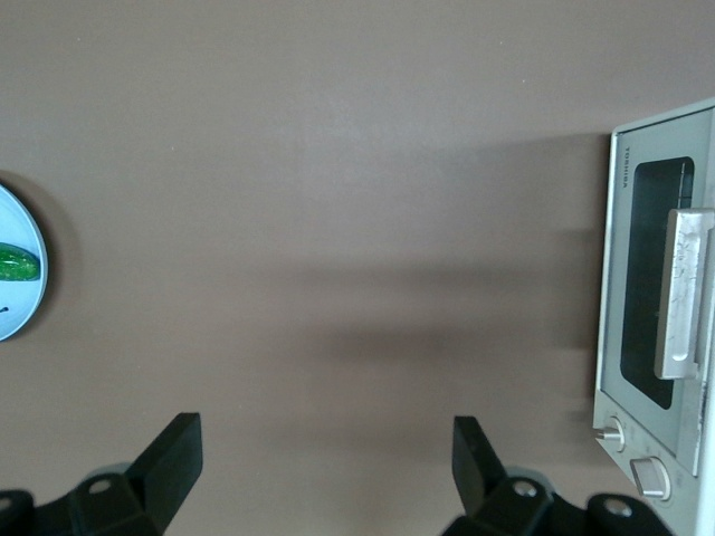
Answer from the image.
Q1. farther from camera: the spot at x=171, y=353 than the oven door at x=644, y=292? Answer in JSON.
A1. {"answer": true}

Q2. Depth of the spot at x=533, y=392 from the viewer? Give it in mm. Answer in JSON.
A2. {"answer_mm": 544}

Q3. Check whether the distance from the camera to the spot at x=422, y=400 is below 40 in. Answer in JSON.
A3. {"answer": true}

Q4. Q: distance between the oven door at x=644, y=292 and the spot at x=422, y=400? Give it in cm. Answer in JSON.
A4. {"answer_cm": 28.1}

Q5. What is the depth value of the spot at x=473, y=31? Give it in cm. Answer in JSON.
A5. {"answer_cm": 47.9}

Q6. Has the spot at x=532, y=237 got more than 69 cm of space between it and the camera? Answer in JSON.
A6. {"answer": false}

